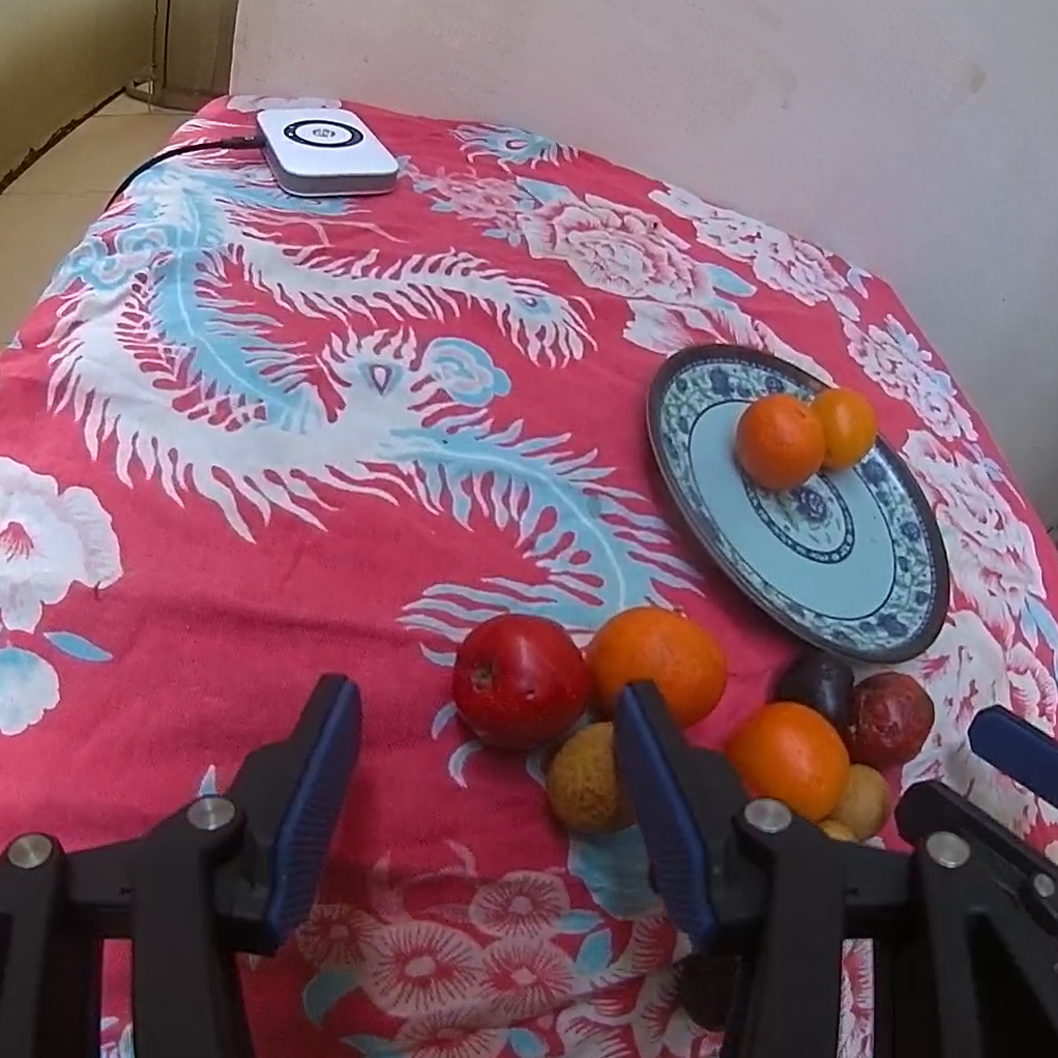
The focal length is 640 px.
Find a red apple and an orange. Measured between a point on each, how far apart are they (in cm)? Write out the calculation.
Red apple: pixel (518, 673), depth ≈ 12.9 cm
Orange: pixel (655, 645), depth ≈ 13.6 cm
Difference across the image ≈ 3.1 cm
Depth difference = 13.6 − 12.9 = 0.7 cm
Total distance = √(difference across the image² + depth difference²) = √(3.1² + 0.7²) = 3.2 cm
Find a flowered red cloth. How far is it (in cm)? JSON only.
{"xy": [276, 440], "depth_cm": 17.7}
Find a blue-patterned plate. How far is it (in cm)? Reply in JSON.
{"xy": [840, 556], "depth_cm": 21.2}
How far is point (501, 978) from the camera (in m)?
0.110
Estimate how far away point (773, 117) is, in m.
0.348
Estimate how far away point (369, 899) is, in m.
0.115
